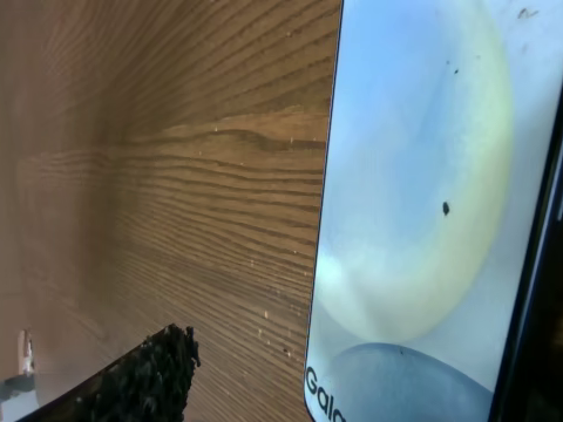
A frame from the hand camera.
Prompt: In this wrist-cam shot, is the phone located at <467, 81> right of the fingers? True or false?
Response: true

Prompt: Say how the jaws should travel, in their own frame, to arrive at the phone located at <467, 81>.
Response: right: 2.9 centimeters, up: 6.2 centimeters, forward: 1.8 centimeters

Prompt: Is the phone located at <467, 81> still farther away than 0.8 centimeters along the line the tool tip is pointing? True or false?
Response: true

